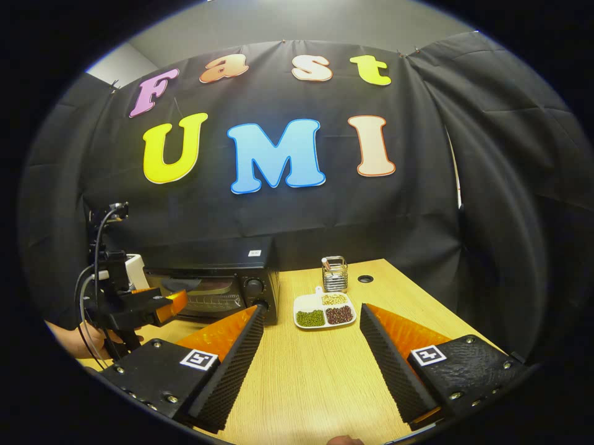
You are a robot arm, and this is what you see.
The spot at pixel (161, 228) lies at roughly 71.3 centimetres from the camera.
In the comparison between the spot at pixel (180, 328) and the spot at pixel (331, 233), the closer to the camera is the spot at pixel (180, 328).
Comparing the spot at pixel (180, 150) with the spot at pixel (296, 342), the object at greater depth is the spot at pixel (180, 150).
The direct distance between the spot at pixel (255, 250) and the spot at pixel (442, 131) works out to 94.1 centimetres.
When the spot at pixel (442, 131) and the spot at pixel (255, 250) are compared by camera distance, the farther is the spot at pixel (442, 131).
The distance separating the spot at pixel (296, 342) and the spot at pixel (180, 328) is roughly 31.0 centimetres.
